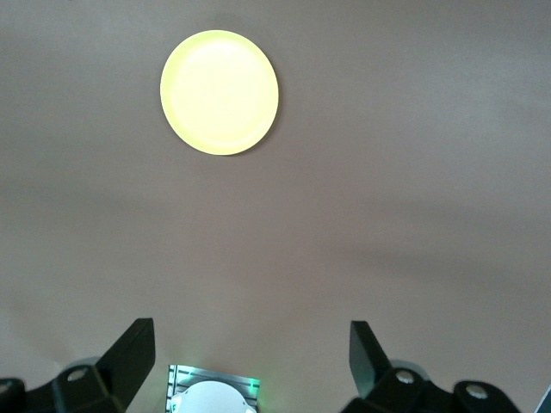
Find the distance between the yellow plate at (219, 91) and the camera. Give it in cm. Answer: 53 centimeters.
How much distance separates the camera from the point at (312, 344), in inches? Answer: 26 inches.
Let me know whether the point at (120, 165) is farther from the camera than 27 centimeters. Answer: Yes.
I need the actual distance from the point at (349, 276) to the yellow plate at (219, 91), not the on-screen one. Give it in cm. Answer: 39 centimeters.
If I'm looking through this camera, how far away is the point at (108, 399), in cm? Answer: 9 centimeters.
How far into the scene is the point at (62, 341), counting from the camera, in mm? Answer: 700 millimeters.
